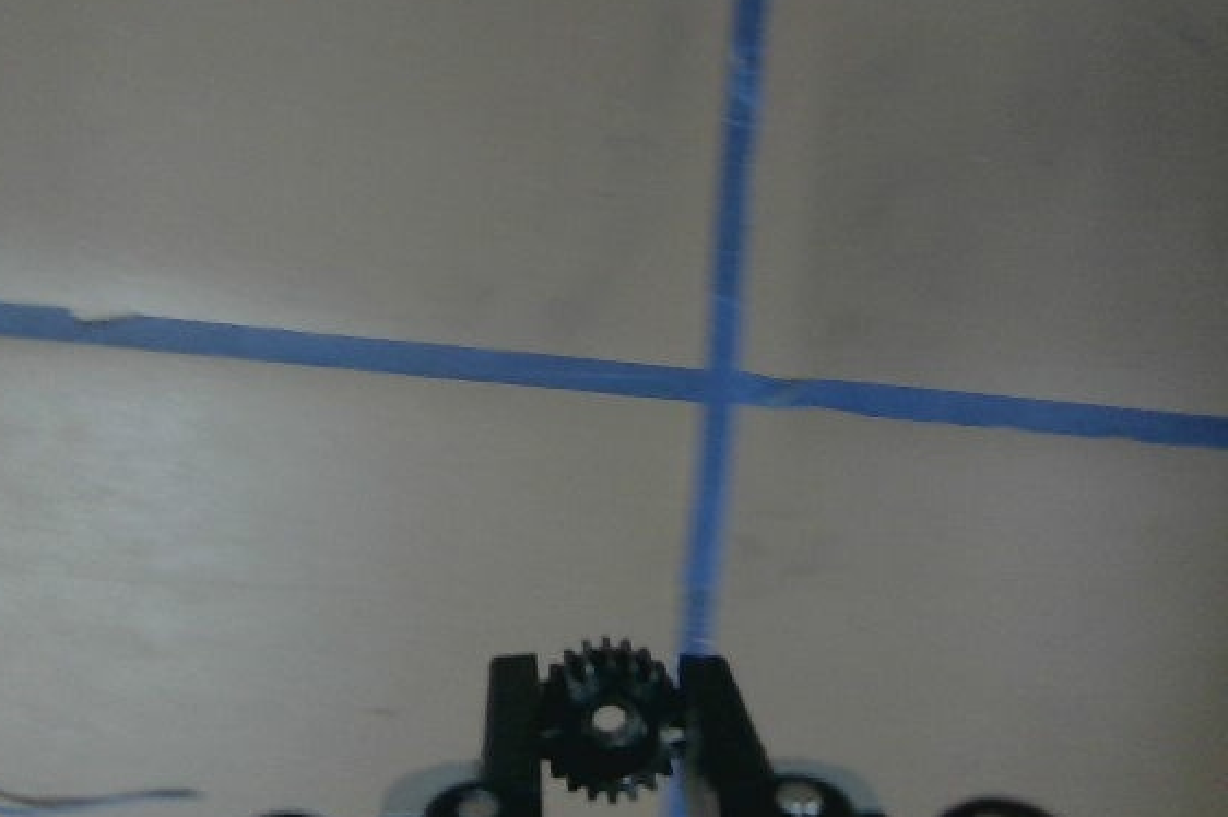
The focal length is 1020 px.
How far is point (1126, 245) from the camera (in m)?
0.302
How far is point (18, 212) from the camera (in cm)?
29.4
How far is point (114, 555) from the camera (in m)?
0.307
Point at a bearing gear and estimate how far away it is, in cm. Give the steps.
Pixel: (608, 724)
Endpoints: (601, 790), (617, 645)
Span in the image = sqrt((617 - 601)**2 + (790 - 645)**2) = 146 px
Actual span ~ 2.1 cm
Depth = focal length * actual span / span in the image = 1020 * 2.1 / 146 = 14.7 cm
